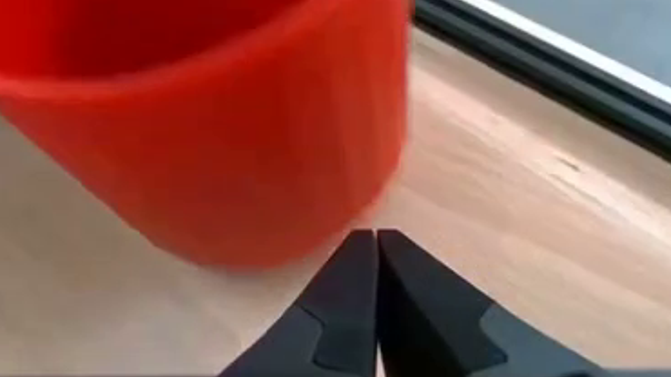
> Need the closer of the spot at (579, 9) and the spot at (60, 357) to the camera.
spot at (60, 357)
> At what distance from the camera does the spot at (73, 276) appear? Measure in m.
0.337
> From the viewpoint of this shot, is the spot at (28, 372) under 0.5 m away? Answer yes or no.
yes
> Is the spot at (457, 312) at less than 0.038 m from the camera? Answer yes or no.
no
